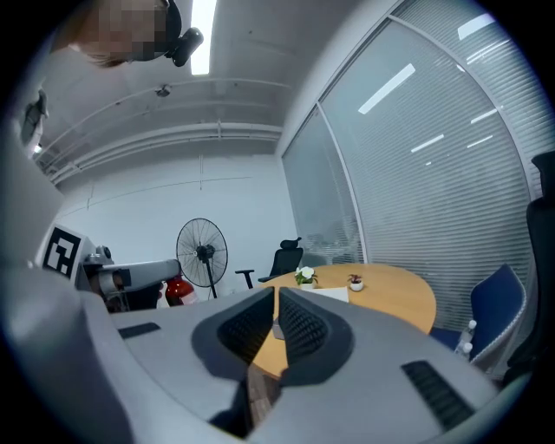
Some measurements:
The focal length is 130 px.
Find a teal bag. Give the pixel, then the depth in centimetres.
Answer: I can't answer that: there isn't a teal bag in the photo.
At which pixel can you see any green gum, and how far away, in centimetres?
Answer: I can't tell, because I don't see any green gum.
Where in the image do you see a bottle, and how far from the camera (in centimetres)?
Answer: (179,291), 14 centimetres
